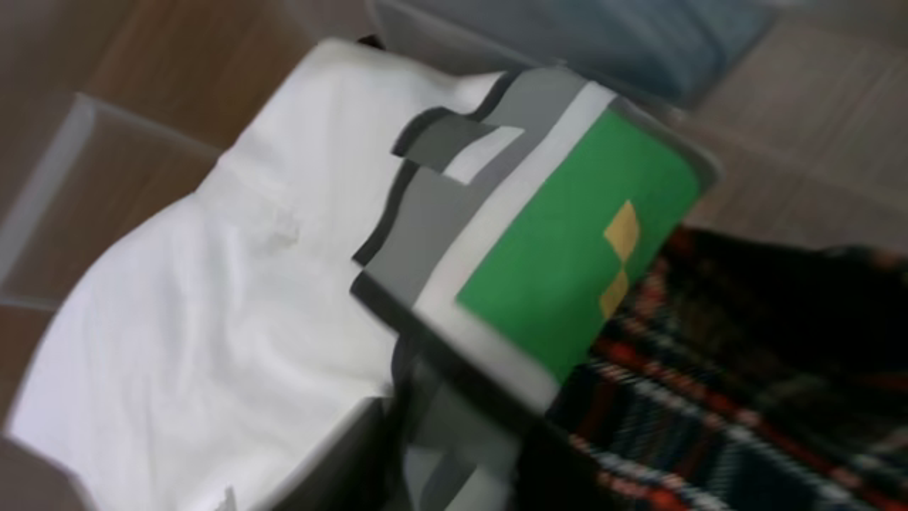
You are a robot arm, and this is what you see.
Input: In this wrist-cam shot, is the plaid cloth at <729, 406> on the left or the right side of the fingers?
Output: Right.
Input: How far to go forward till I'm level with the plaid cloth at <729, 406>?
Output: 0.038 meters.
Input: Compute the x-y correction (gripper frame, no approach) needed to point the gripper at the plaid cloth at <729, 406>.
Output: Right: 0.087 meters and down: 0.033 meters.
